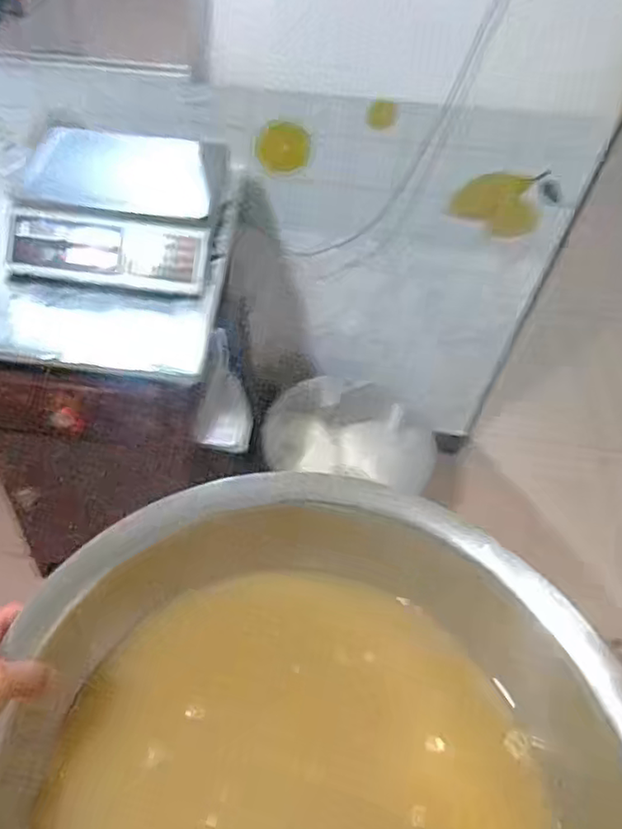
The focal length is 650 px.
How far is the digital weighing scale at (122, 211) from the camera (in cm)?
110.8
